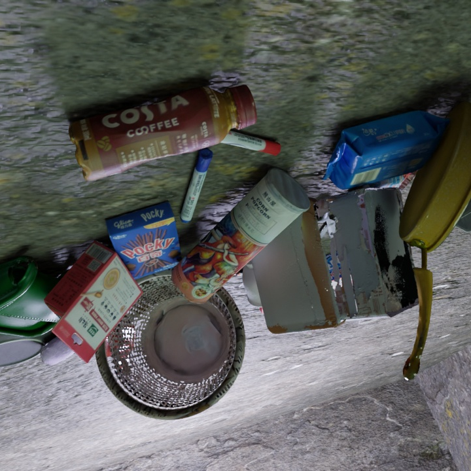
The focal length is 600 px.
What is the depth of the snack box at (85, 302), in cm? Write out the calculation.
Edge pixels: (121, 259), (42, 359)
True size across the view: about 17.0 cm
Apparent size = sqrt((121 - 42)^2 + (359 - 259)^2) = 127 px
Depth = focal length * true size / apparent size = 600 * 17.0 / 127 = 80.3 cm
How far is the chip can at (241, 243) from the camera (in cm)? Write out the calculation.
Edge pixels: (178, 289), (297, 182)
True size across the view: about 21.7 cm
Apparent size = sqrt((297 - 178)^2 + (289 - 182)^2) = 160 px
Depth = focal length * true size / apparent size = 600 * 21.7 / 160 = 81.4 cm
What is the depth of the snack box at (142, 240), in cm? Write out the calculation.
Edge pixels: (114, 248), (177, 230)
True size across the view: about 9.0 cm
Apparent size = sqrt((177 - 114)^2 + (248 - 230)^2) = 66 px
Depth = focal length * true size / apparent size = 600 * 9.0 / 66 = 81.8 cm
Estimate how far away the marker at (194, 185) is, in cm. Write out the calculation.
Edge pixels: (207, 148), (184, 222)
True size across the view: about 9.6 cm
Apparent size = sqrt((207 - 184)^2 + (222 - 148)^2) = 77 px
Depth = focal length * true size / apparent size = 600 * 9.6 / 77 = 74.8 cm
